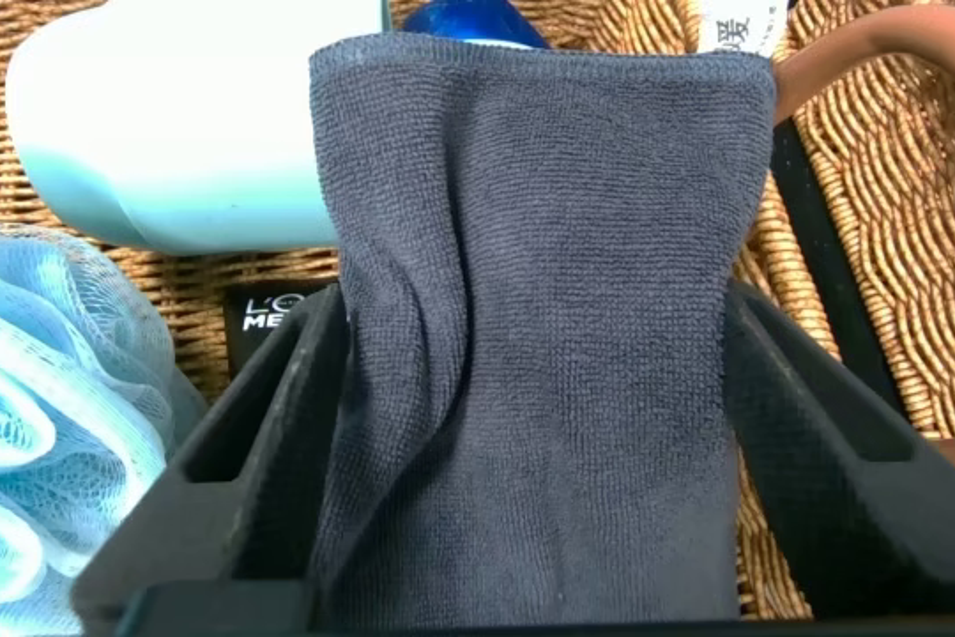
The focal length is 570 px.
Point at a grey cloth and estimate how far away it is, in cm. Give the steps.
Location: (543, 176)
Edges: (352, 330), (720, 330)
Size in pixels = 720 - 352 = 368 px
Physical size ≈ 7.6 cm
Depth = focal length * physical size / size in pixels = 570 * 7.6 / 368 = 11.8 cm
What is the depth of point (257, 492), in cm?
7.8
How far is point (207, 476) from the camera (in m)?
0.085
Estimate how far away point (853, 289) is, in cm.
22.2
